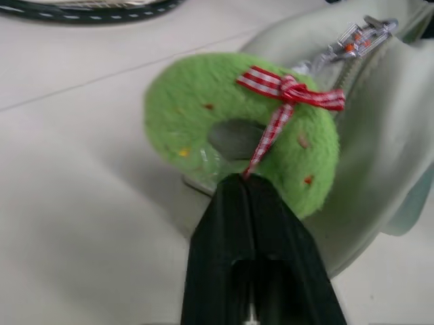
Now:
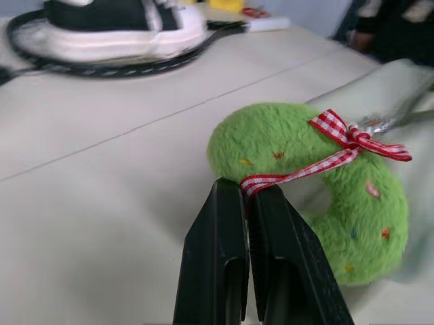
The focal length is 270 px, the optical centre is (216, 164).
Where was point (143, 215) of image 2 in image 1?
[99, 165]
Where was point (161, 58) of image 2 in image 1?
[130, 4]
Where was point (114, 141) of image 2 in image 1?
[72, 89]
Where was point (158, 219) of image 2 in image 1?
[116, 170]
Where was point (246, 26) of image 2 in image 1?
out of view
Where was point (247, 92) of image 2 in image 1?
[226, 46]
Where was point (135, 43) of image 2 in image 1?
out of view
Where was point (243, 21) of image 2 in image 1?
out of view
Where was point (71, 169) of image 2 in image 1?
[19, 116]
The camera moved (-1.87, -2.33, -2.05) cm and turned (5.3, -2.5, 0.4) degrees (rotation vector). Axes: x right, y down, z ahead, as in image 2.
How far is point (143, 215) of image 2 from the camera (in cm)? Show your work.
Same point in image 1: (99, 165)
Lens distortion: small
With the camera's turn undone = (99, 165) rotated by (-5.3, 2.5, -0.4) degrees = (112, 191)
Disparity in x = 112 − 143 = -31 px
Pixels from centre = 112 − 216 = -104 px
Depth = (focal length × move right − pixels from centre × move ahead) ÷ disparity = (270 × (-1.87) − (-104) × (-2.05)) ÷ (-31) = (-504.9 − 213.2) ÷ (-31) = -718.1 ÷ (-31) = 23.2 cm
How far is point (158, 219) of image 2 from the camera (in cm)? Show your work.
Same point in image 1: (116, 170)
Lens distortion: small
With the camera's turn undone = (116, 170) rotated by (-5.3, 2.5, -0.4) degrees = (129, 195)
Disparity in x = 129 − 158 = -29 px
Pixels from centre = 129 − 216 = -87 px
Depth = (focal length × move right − pixels from centre × move ahead) ÷ disparity = (270 × (-1.87) − (-87) × (-2.05)) ÷ (-29) = (-504.9 − 178.35) ÷ (-29) = -683.25 ÷ (-29) = 23.6 cm
